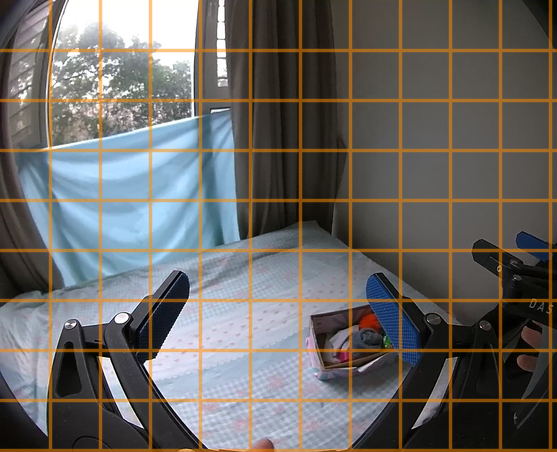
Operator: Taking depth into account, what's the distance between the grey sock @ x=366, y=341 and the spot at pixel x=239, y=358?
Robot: 36.1 centimeters
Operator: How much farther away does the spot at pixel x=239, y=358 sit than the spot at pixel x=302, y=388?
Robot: 9.3 centimeters
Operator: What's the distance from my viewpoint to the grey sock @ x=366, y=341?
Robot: 45.9 centimeters
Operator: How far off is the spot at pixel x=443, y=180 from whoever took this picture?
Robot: 59.7 centimeters
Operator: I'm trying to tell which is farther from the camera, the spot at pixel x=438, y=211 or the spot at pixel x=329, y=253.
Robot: the spot at pixel x=329, y=253
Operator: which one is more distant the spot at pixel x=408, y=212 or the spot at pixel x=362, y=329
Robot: the spot at pixel x=408, y=212
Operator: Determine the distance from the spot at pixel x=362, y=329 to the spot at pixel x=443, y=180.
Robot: 58.2 centimeters
